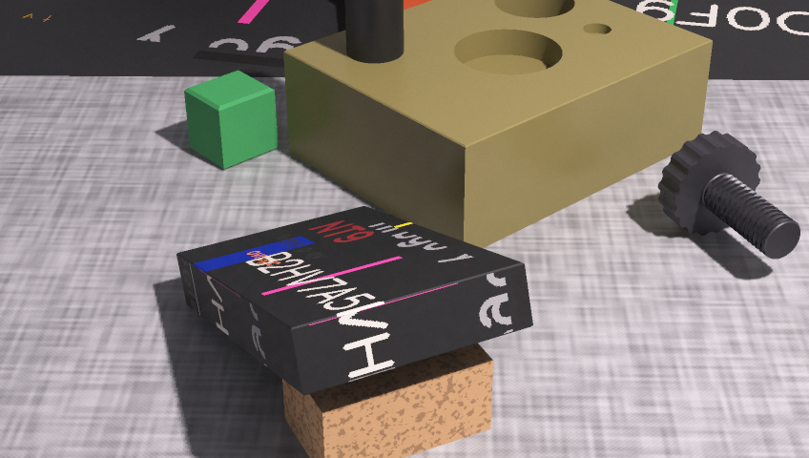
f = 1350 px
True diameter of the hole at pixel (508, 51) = 4cm
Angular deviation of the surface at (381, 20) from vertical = 0°
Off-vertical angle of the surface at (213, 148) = 0°
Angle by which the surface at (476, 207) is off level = 90°
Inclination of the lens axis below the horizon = 32°
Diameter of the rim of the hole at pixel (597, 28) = 1cm
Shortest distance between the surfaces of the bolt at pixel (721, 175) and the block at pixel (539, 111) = 3cm
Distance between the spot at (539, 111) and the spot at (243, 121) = 13cm
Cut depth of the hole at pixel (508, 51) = 1cm
